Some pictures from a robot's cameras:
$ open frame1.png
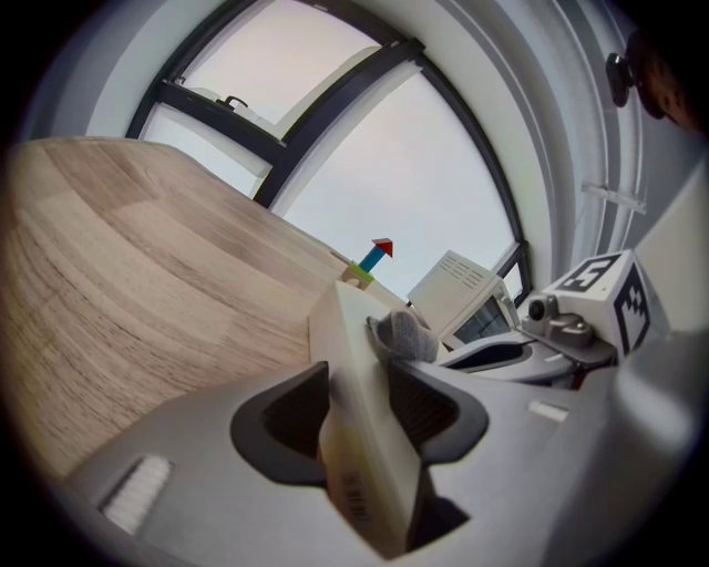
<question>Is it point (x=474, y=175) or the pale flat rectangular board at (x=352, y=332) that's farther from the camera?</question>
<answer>point (x=474, y=175)</answer>
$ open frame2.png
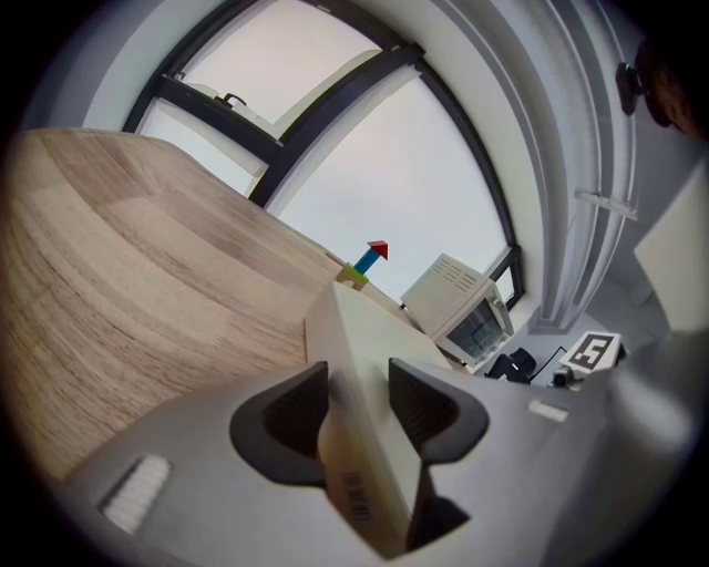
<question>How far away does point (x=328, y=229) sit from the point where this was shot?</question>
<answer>81.7 cm</answer>
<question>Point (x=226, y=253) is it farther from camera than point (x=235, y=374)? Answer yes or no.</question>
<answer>yes</answer>
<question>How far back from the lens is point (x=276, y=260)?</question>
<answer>24.5 cm</answer>
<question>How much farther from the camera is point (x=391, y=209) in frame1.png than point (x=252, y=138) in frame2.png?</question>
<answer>34.7 cm</answer>
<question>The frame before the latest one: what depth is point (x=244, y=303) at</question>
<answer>13.8 cm</answer>
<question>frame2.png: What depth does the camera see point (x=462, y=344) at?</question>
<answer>49.0 cm</answer>
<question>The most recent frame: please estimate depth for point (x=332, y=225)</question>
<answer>81.1 cm</answer>
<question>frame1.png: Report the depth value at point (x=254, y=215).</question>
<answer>30.9 cm</answer>
